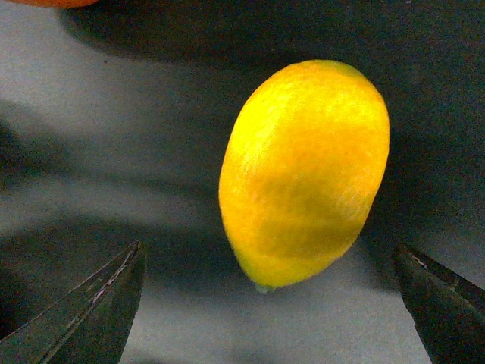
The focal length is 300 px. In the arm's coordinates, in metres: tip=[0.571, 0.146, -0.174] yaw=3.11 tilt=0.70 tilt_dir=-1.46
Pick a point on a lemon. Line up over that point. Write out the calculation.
Lemon: pixel (305, 170)
Going straight down, the gripper lands at: (266, 253)
Error right in the image ≈ 0.012 m
Error up in the image ≈ 0.024 m
Image right, in the arm's axes = (cos(yaw), sin(yaw)) = (cos(3.11), sin(3.11)) = (-1.000, 0.032)
Image up, in the arm's axes = (-sin(yaw), cos(yaw)) = (-0.032, -1.000)
Move = error right × image right + error up × image up = 0.012 × (-1.000, 0.032) + 0.024 × (-0.032, -1.000) = (-0.013, -0.024) m
New position = tip + move = (0.571, 0.146) + (-0.013, -0.024) = (0.558, 0.122) m
Distance to move = √((-0.013)² + (-0.024)²) = 0.027 m
Already lined up (within 0.02 m)? 0.027 ≥ 0.02, so no
